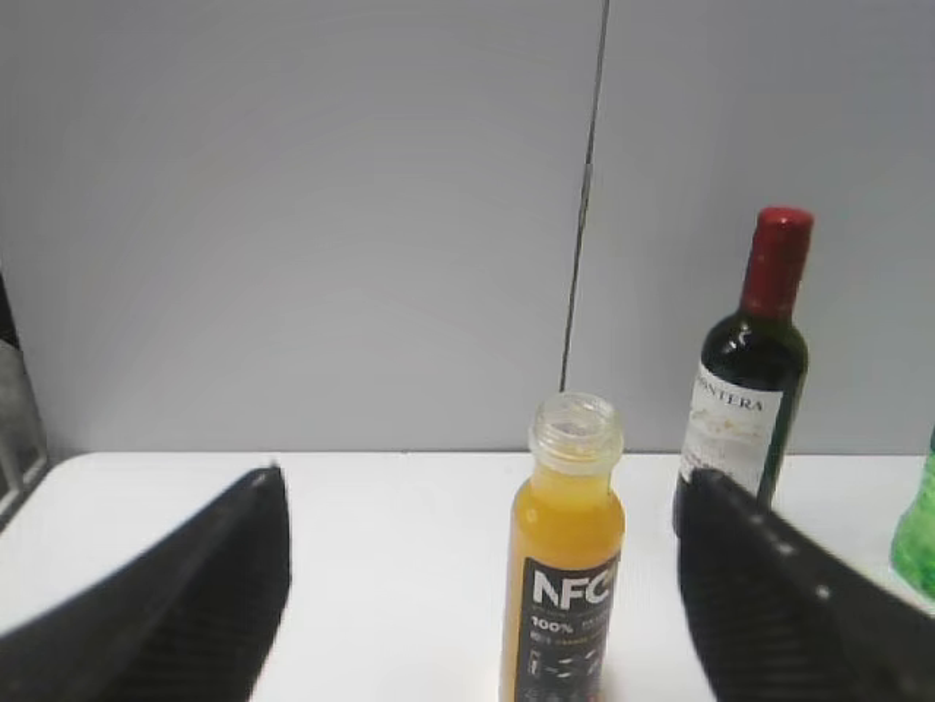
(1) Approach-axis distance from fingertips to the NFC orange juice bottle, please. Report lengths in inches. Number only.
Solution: 5.7
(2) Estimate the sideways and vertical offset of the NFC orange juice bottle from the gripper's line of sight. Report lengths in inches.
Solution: right by 1.4 / down by 4.2
